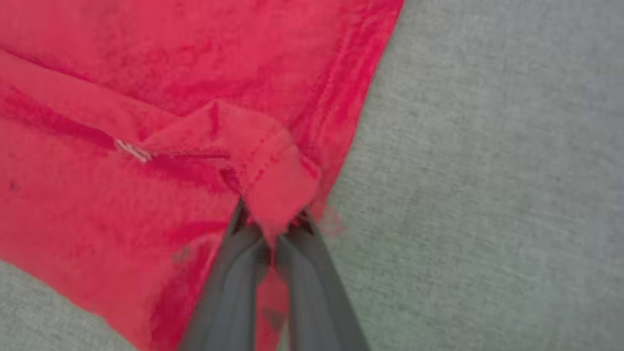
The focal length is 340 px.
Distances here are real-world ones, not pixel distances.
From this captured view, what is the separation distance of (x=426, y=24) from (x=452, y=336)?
120 millimetres

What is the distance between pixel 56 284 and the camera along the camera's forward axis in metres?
0.12

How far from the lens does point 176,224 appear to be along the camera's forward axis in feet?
0.40

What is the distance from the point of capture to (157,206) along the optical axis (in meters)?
0.12

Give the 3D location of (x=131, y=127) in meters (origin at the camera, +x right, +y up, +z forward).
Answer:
(-0.070, 0.019, 0.122)

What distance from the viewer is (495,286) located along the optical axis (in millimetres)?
127

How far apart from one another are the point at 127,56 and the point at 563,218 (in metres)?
0.18

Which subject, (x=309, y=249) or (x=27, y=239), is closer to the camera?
(x=309, y=249)

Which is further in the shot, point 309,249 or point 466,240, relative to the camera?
point 466,240

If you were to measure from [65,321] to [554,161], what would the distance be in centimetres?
19.5

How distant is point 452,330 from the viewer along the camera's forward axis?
12.4 cm

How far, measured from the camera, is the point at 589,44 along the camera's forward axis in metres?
0.15

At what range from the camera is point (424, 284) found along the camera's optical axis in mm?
125

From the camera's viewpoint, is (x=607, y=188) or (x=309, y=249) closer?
(x=309, y=249)

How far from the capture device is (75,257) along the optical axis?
4.70 inches

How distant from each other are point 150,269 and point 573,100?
0.578ft

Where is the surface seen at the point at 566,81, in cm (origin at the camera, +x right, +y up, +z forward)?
(10.1, 3.7, 14.3)

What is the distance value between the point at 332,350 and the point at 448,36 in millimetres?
132

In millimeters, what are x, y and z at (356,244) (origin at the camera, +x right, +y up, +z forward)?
(16, -25, 125)

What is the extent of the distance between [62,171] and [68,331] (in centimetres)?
6.2

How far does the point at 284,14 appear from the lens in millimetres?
137
